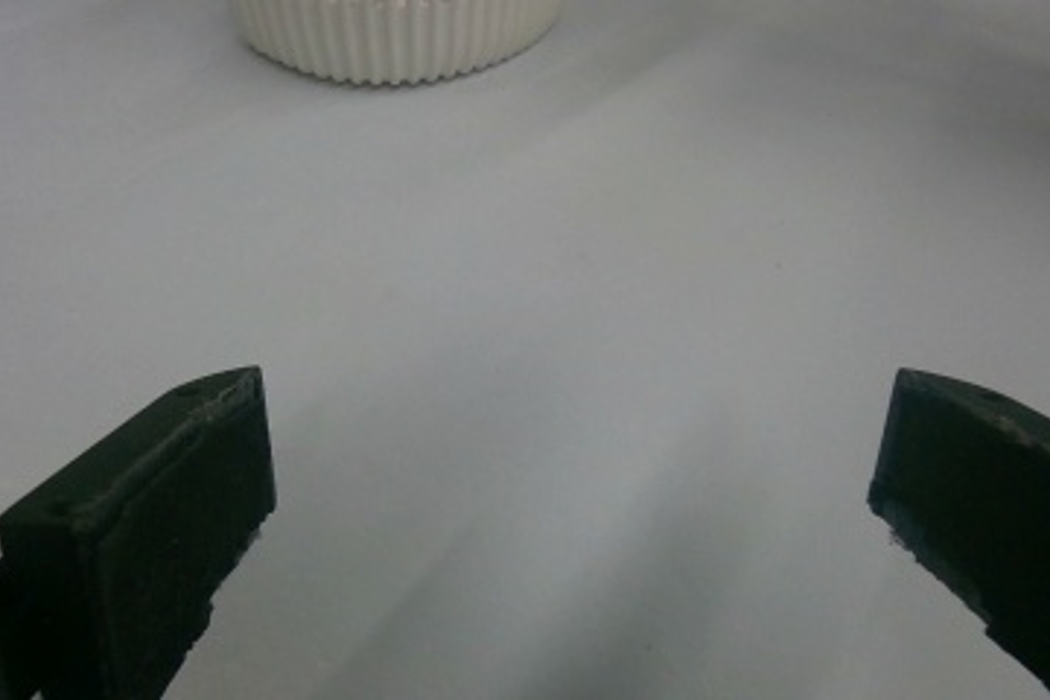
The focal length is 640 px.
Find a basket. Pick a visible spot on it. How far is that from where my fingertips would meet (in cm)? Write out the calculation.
Where the fingertips would meet: at (570, 392), depth ≈ 11.4 cm
Basket: at (398, 33), depth ≈ 22.5 cm
Forward = object depth − fingertip depth = 22.5 − 11.4 = 11.1 cm
Right of the fingertips ≈ -5.2 cm
Down from the fingertips ≈ -12.1 cm
Total distance = √(forward² + right² + down²) = √(11.1² + (-5.2)² + (-12.1)²) = 17.2 cm
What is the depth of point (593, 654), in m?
0.125
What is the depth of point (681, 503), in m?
0.147
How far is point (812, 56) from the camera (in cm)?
29.7
